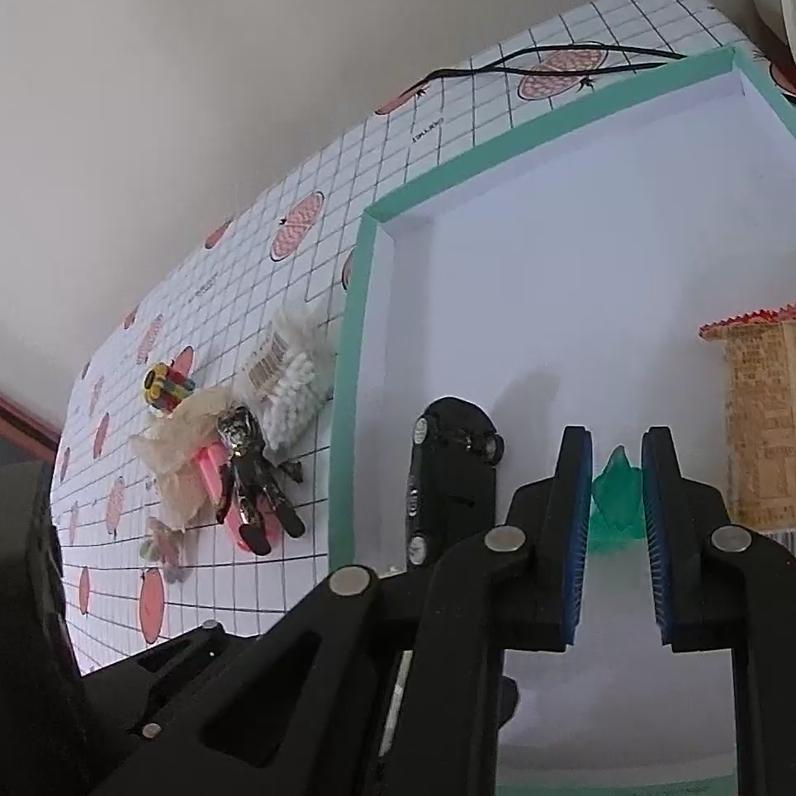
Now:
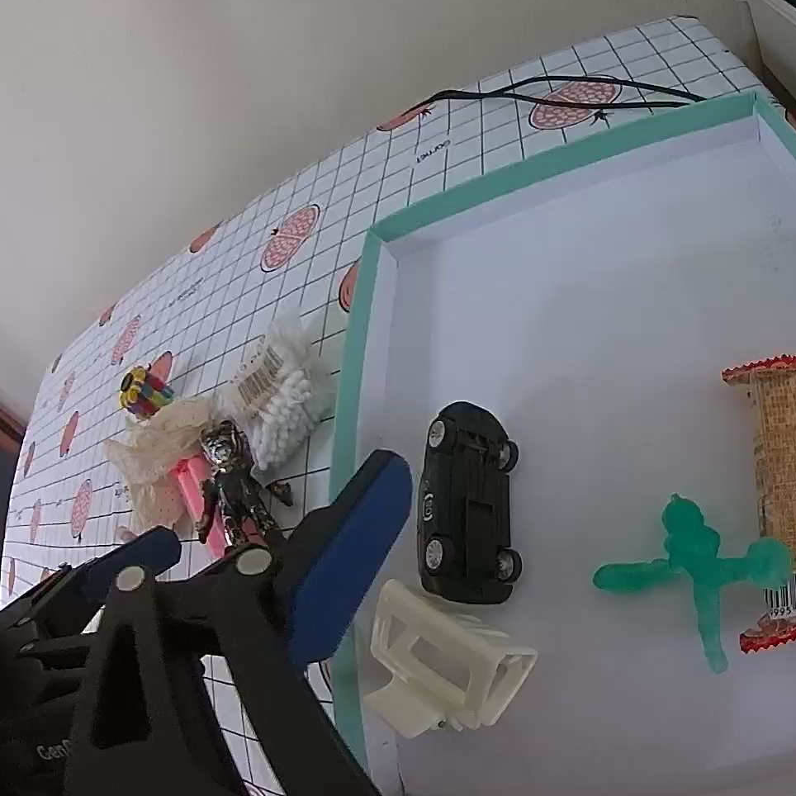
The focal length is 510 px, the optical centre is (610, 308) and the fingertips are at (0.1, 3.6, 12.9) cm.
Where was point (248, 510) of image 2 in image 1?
[261, 489]
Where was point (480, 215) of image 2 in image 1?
[472, 187]
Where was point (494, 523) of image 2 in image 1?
[476, 516]
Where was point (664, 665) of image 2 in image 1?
[629, 637]
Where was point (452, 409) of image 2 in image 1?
[437, 405]
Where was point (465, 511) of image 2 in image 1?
[447, 508]
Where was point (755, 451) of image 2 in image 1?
[725, 407]
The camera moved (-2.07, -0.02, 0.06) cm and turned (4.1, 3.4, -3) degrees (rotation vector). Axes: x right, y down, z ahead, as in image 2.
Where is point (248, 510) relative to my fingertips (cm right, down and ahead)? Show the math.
Match in image 1: (261, 489)
Lens distortion: significant, but it mostly cancels in the depth
With the camera's turn undone = (261, 489) rotated by (-4.1, -3.4, 3) degrees = (193, 520)
Shift in x = 193 - 248 = -55 px
Pixels from centre = 193 - 610 = -417 px
Depth = (focal length · move right - pixels from centre · move ahead) / shift = (510 · (-2.07) - (-417) · 0.06) / (-55) = (-1055.7 - (-25.02)) / (-55) = -1030.68 / (-55) = 18.7 cm
Right of the camera ≈ -17.6 cm
Down from the camera ≈ 9.9 cm
From the fingertips = (right, down, depth) - fingertips = (-17.6, 9.9, 18.7) - (0.1, 3.6, 12.9) = (-17.7, 6.3, 5.8) cm
Between the fingers? no
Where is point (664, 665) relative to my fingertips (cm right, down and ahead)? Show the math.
Match in image 1: (629, 637)
Lens distortion: too large to triangulate
Depth ≈ 13.4 cm
Right of the camera ≈ 1.7 cm
Down from the camera ≈ 11.5 cm
From the fingertips = (right, down, depth) - fingertips = (1.7, 11.5, 13.4) - (0.1, 3.6, 12.9) = (1.6, 7.9, 0.5) cm
Between the fingers? no
